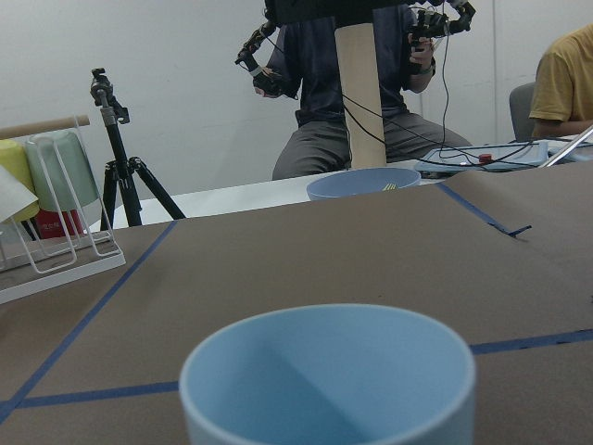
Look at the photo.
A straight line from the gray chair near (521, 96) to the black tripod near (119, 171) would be one thousand six hundred fifty-seven millimetres long.
